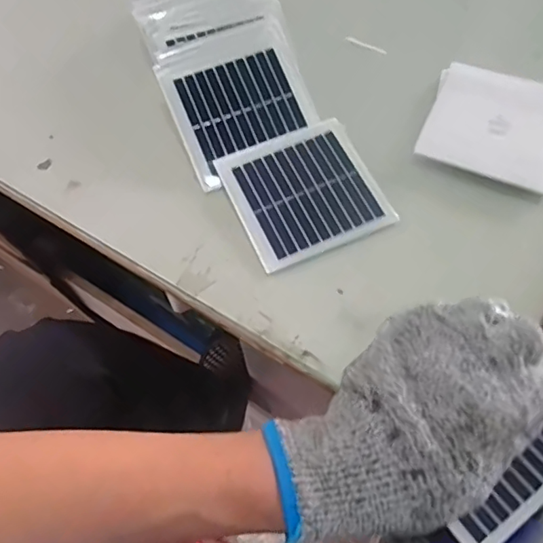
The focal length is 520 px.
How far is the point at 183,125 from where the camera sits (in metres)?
0.374

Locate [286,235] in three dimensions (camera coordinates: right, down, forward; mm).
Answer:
(10, -24, 342)

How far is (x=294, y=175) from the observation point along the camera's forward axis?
0.363 m

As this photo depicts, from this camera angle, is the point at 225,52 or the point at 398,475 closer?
the point at 398,475

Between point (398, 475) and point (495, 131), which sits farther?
point (495, 131)

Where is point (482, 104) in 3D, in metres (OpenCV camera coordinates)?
(0.149, -0.118, 0.371)

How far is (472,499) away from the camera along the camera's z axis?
0.237m

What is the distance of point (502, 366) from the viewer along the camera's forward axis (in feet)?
0.785

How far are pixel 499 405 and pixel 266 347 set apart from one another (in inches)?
5.24

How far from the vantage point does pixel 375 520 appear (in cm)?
23.4

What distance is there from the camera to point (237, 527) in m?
0.231

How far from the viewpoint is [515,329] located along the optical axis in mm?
242

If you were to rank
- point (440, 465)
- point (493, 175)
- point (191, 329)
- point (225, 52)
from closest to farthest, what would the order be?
point (440, 465) < point (493, 175) < point (225, 52) < point (191, 329)

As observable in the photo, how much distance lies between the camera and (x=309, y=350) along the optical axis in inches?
12.18

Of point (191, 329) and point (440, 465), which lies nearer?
point (440, 465)

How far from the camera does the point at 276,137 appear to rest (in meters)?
0.374

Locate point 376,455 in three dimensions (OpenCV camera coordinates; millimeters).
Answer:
(48, 83, 238)

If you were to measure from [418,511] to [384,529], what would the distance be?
0.018m

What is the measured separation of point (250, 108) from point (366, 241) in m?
0.130

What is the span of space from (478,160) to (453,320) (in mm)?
152

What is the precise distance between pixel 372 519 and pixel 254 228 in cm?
18.7

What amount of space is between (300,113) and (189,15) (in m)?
0.121

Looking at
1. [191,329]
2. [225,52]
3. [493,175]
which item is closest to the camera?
[493,175]
